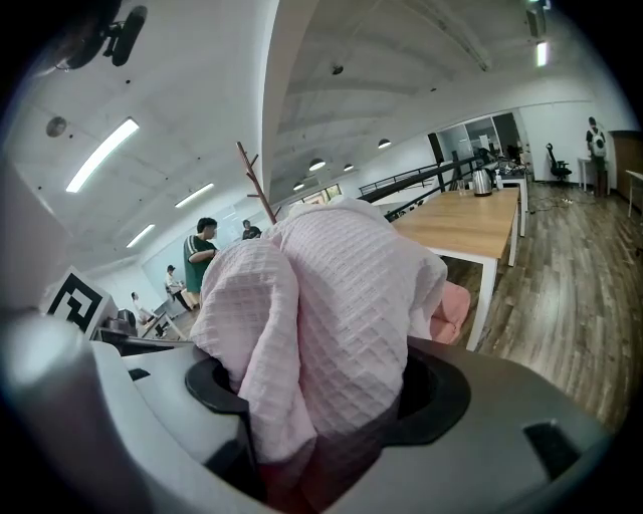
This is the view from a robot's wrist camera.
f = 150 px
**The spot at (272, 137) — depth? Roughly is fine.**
5 feet

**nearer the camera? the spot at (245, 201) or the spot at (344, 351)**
the spot at (344, 351)

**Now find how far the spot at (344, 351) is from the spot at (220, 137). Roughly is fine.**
12 feet

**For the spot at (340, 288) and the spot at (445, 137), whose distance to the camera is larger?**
the spot at (445, 137)

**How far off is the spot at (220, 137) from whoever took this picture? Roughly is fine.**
7 feet

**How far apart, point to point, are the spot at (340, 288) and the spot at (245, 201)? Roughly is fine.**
17 feet

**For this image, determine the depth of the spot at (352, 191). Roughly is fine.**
22 feet

